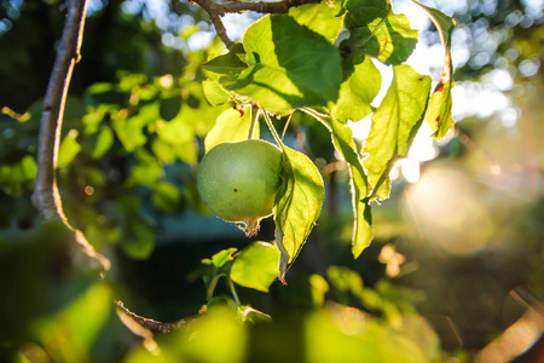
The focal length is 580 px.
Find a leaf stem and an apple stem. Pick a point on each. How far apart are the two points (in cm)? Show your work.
Leaf stem: at (272, 130), depth ≈ 34.0 cm
Apple stem: at (253, 121), depth ≈ 36.6 cm
Difference in the image plane ≈ 1.4 cm
Depth difference = 36.6 - 34.0 = 2.6 cm
Total distance = sqrt(difference in the image plane^2 + depth difference^2) = sqrt(1.4^2 + 2.6^2) = 3.0 cm
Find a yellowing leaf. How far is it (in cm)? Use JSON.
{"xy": [395, 125], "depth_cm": 31.8}
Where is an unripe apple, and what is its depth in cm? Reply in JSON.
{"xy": [241, 182], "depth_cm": 32.7}
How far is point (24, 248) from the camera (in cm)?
20.5
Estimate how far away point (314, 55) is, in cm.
27.4
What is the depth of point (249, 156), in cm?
32.9
